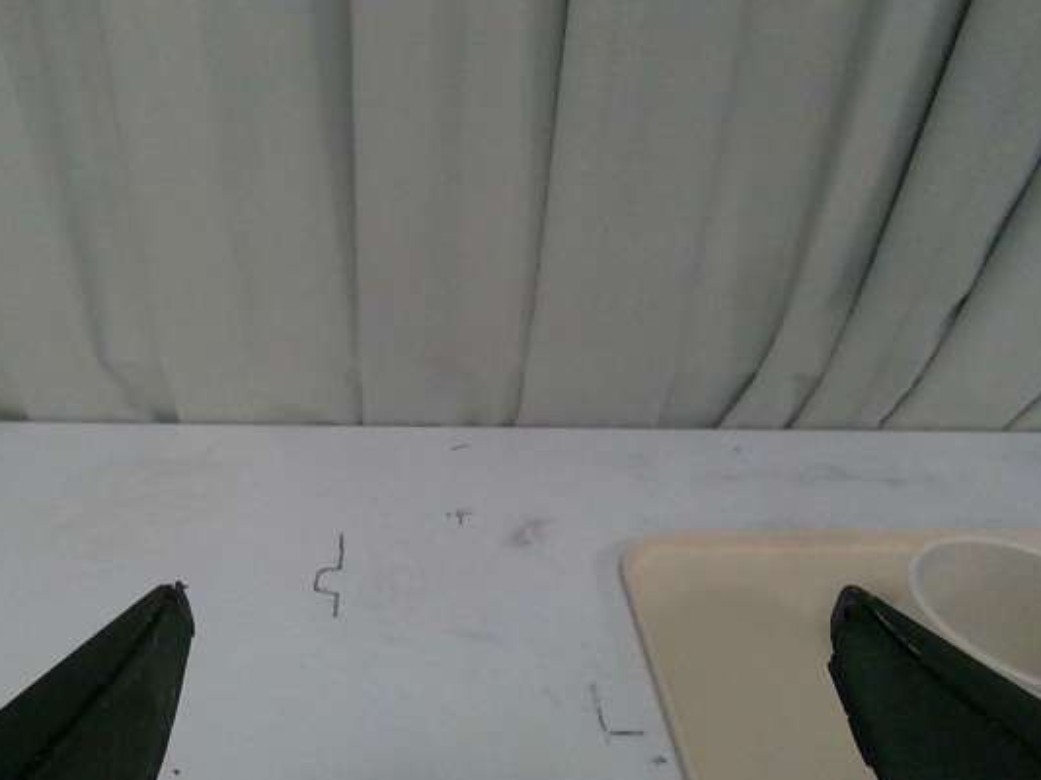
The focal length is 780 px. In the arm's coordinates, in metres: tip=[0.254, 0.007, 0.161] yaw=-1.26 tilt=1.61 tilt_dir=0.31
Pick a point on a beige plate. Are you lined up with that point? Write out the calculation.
Beige plate: at (730, 607)
Spot straight below the gripper: below the picture
Error right in the picture ≈ 0.179 m
Error up in the picture ≈ 0.266 m
Picture right, in the arm's axes = (cos(yaw), sin(yaw)) = (cos(-1.26), sin(-1.26)) = (0.306, -0.952)
Picture up, in the arm's axes = (-sin(yaw), cos(yaw)) = (0.952, 0.306)
Move = error right * picture right + error up * picture up = 0.179 * (0.306, -0.952) + 0.266 * (0.952, 0.306) = (0.308, -0.089) m
New position = tip + move = (0.254, 0.007) + (0.308, -0.089) = (0.562, -0.082) m
Distance to move = sqrt(0.308^2 + (-0.089)^2) = 0.321 m
Lined up (within 0.02 m)? 0.321 >= 0.02, so no
